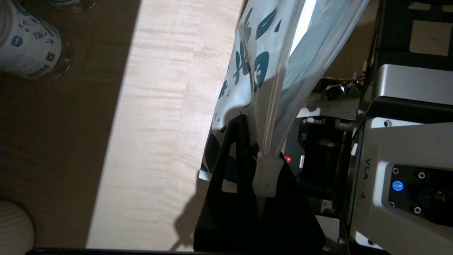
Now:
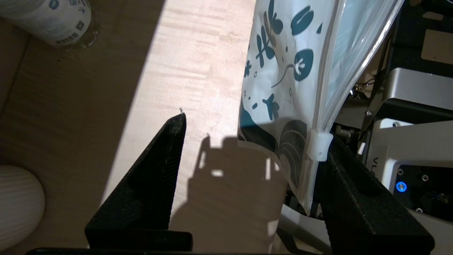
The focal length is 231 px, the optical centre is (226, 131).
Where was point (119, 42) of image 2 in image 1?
[94, 67]
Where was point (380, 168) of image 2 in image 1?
[373, 169]
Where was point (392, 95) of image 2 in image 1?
[381, 93]
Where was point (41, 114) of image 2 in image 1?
[24, 147]
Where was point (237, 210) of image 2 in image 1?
hidden
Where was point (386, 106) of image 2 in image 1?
[377, 103]
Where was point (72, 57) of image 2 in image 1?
[49, 86]
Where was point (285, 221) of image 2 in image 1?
hidden
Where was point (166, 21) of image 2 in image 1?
[139, 42]
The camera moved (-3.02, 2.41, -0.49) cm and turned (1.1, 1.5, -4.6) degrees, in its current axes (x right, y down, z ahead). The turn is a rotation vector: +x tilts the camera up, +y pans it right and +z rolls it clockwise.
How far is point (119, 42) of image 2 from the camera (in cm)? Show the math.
Same point in image 1: (94, 67)
Lens distortion: small
Corrected for the turn = (94, 67) rotated by (-1.1, -1.5, 4.6) degrees = (92, 60)
Shift in x = 92 - 119 = -27 px
Pixels from centre = 92 - 226 = -134 px
Depth = (focal length × move right - pixels from centre × move ahead) / shift = (231 × (-3.02) - (-134) × (-0.49)) / (-27) = (-697.62 - 65.66) / (-27) = -763.28 / (-27) = 28.3 cm
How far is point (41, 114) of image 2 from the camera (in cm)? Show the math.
Same point in image 1: (24, 147)
Lens distortion: small
Corrected for the turn = (24, 147) rotated by (-1.1, -1.5, 4.6) degrees = (12, 135)
Shift in x = 12 - 41 = -29 px
Pixels from centre = 12 - 226 = -214 px
Depth = (focal length × move right - pixels from centre × move ahead) / shift = (231 × (-3.02) - (-214) × (-0.49)) / (-29) = (-697.62 - 104.86) / (-29) = -802.48 / (-29) = 27.7 cm
